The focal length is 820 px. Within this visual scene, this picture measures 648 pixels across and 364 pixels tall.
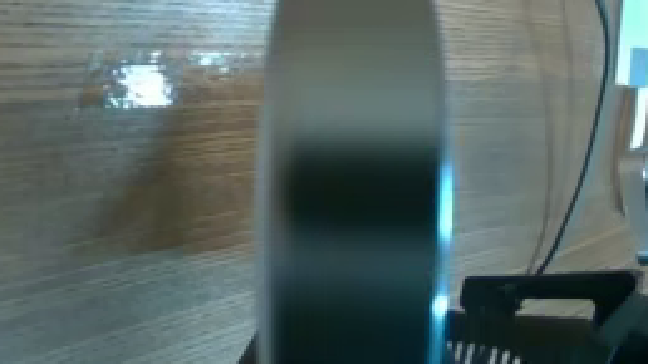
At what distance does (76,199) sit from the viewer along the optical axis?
25.2 centimetres

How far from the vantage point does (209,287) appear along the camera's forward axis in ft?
1.008

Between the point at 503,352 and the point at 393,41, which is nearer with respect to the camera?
the point at 393,41

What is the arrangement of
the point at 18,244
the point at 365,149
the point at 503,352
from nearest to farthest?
the point at 365,149
the point at 18,244
the point at 503,352

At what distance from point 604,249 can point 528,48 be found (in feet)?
0.769

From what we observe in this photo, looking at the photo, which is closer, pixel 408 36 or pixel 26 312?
pixel 408 36

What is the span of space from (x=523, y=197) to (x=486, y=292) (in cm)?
13.0

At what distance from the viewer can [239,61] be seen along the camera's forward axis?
0.288m

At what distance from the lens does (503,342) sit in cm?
30.0

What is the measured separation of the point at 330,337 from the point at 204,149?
234mm

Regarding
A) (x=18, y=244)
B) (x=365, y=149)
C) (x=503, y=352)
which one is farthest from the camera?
(x=503, y=352)

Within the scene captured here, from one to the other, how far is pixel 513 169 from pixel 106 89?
0.285 meters

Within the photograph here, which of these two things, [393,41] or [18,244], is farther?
[18,244]

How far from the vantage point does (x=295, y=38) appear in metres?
0.058

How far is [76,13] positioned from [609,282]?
242 millimetres

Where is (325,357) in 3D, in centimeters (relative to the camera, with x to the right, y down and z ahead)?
(0.0, 1.2, 5.9)

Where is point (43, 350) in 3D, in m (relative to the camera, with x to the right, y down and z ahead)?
(-0.085, 0.050, 0.258)

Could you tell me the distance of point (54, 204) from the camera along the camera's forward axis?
24.7 centimetres

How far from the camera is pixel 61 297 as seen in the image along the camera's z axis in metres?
0.258

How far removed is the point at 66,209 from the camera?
250mm

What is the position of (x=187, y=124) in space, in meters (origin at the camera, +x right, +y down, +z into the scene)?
(-0.046, -0.020, 0.278)

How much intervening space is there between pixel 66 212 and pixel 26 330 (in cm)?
3.7

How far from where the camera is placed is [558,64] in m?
0.488
